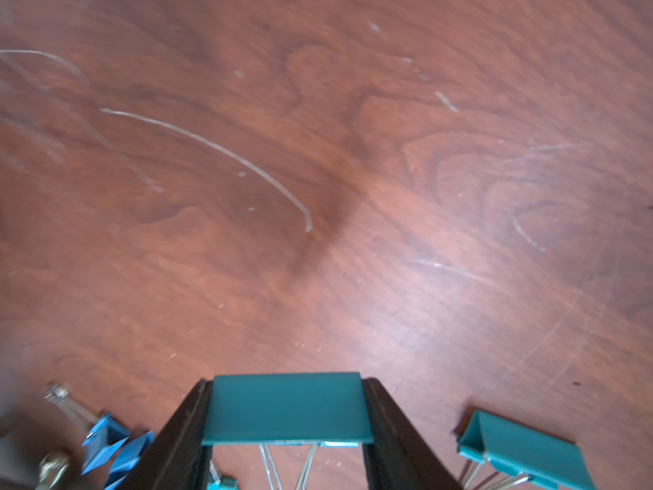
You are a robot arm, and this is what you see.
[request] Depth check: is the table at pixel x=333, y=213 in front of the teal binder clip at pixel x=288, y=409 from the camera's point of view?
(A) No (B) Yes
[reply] A
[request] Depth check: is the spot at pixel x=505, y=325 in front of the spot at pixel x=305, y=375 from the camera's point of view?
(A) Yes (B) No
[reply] B
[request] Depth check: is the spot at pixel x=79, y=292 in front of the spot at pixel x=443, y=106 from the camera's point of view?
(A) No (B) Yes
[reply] A
